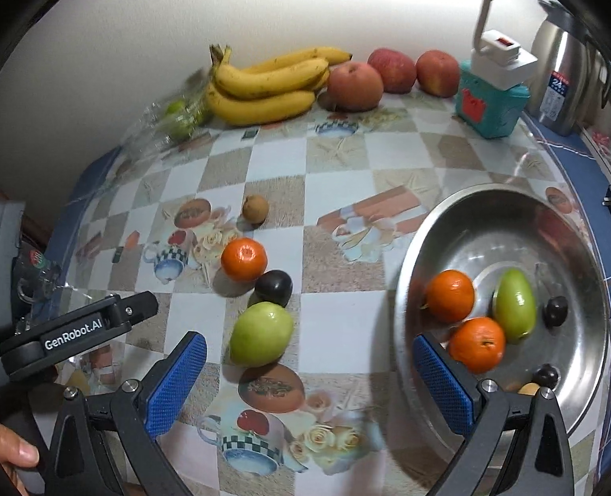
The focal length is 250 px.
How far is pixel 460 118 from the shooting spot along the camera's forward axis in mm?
249

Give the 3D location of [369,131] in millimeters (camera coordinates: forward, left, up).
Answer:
(256, -74, 137)

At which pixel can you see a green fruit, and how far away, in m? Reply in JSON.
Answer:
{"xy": [514, 305], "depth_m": 0.118}

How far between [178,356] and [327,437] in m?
0.13

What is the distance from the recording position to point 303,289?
0.627 ft

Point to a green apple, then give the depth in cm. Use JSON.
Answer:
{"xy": [261, 335], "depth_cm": 14.6}

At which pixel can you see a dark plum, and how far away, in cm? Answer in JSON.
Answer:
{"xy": [274, 287], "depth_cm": 17.5}

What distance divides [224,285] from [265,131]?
207 millimetres

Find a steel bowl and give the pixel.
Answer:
(579, 245)

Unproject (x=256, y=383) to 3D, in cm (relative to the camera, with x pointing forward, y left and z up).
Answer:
(16.4, 3.8, -10.3)

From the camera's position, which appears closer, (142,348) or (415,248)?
(415,248)

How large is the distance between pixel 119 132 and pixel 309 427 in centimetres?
69.8

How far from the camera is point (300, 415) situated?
147mm

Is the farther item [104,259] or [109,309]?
[104,259]

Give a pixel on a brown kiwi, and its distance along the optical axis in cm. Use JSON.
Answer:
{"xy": [255, 208], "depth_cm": 21.2}

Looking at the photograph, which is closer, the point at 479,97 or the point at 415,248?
the point at 415,248

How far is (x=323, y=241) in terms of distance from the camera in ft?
0.68

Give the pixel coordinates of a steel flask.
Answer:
[563, 70]

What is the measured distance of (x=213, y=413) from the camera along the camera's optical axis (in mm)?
155

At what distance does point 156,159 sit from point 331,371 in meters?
0.41

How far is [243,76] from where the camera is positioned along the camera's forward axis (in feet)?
0.87

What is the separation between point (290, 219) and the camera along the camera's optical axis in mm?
223

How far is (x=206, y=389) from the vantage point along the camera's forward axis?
0.547 feet
